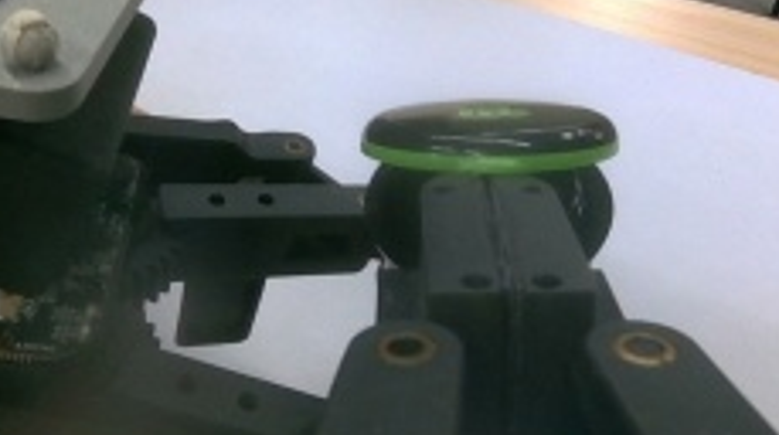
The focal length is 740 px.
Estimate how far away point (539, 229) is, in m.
0.089
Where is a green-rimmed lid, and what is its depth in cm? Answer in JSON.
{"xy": [488, 134], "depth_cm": 11.2}
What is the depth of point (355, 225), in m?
0.160
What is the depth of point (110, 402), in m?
0.112
